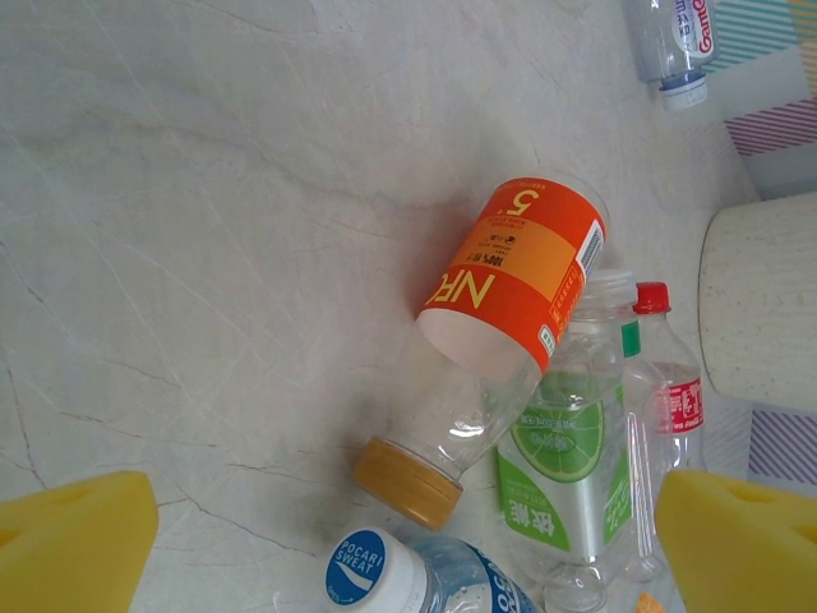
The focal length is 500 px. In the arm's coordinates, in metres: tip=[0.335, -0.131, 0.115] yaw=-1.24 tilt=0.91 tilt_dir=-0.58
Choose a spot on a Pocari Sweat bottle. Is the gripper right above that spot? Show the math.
Pocari Sweat bottle: at (383, 575)
Going straight down, the gripper lands at: (189, 430)
Error right in the picture ≈ 0.043 m
Error up in the picture ≈ -0.047 m
Picture right, in the arm's axes = (cos(yaw), sin(yaw)) = (cos(-1.24), sin(-1.24)) = (0.325, -0.946)
Picture up, in the arm's axes = (-sin(yaw), cos(yaw)) = (0.946, 0.325)
Move = error right × picture right + error up × picture up = 0.043 × (0.325, -0.946) + (-0.047) × (0.946, 0.325) = (-0.030, -0.056) m
Target = tip + move = (0.335, -0.131) + (-0.030, -0.056) = (0.305, -0.187) m
Length of the move = √((-0.030)² + (-0.056)²) = 0.064 m
Lined up (within 0.02 m)? 0.064 ≥ 0.02, so no
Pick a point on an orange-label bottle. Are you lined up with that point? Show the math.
Orange-label bottle: at (513, 275)
Going straight down, the gripper lands at: (189, 430)
Error right in the picture ≈ 0.104 m
Error up in the picture ≈ 0.053 m
Picture right, in the arm's axes = (cos(yaw), sin(yaw)) = (cos(-1.24), sin(-1.24)) = (0.325, -0.946)
Picture up, in the arm's axes = (-sin(yaw), cos(yaw)) = (0.946, 0.325)
Move = error right × picture right + error up × picture up = 0.104 × (0.325, -0.946) + 0.053 × (0.946, 0.325) = (0.084, -0.081) m
Target = tip + move = (0.335, -0.131) + (0.084, -0.081) = (0.419, -0.212) m
Length of the move = √(0.084² + (-0.081)²) = 0.117 m
Lined up (within 0.02 m)? 0.117 ≥ 0.02, so no
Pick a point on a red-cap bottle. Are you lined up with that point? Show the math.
Red-cap bottle: at (664, 383)
Going straight down, the gripper lands at: (189, 430)
Error right in the picture ≈ 0.266 m
Error up in the picture ≈ -0.002 m
Picture right, in the arm's axes = (cos(yaw), sin(yaw)) = (cos(-1.24), sin(-1.24)) = (0.325, -0.946)
Picture up, in the arm's axes = (-sin(yaw), cos(yaw)) = (0.946, 0.325)
Move = error right × picture right + error up × picture up = 0.266 × (0.325, -0.946) + (-0.002) × (0.946, 0.325) = (0.085, -0.252) m
Target = tip + move = (0.335, -0.131) + (0.085, -0.252) = (0.420, -0.383) m
Length of the move = √(0.085² + (-0.252)²) = 0.266 m
Lined up (within 0.02 m)? 0.266 ≥ 0.02, so no
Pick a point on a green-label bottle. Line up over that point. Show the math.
Green-label bottle: at (562, 466)
Going straight down, the gripper lands at: (189, 430)
Error right in the picture ≈ 0.152 m
Error up in the picture ≈ -0.032 m
Picture right, in the arm's axes = (cos(yaw), sin(yaw)) = (cos(-1.24), sin(-1.24)) = (0.325, -0.946)
Picture up, in the arm's axes = (-sin(yaw), cos(yaw)) = (0.946, 0.325)
Move = error right × picture right + error up × picture up = 0.152 × (0.325, -0.946) + (-0.032) × (0.946, 0.325) = (0.019, -0.154) m
Target = tip + move = (0.335, -0.131) + (0.019, -0.154) = (0.354, -0.285) m
Length of the move = √(0.019² + (-0.154)²) = 0.155 m
Lined up before the move (within 0.02 m)? 0.155 ≥ 0.02, so no
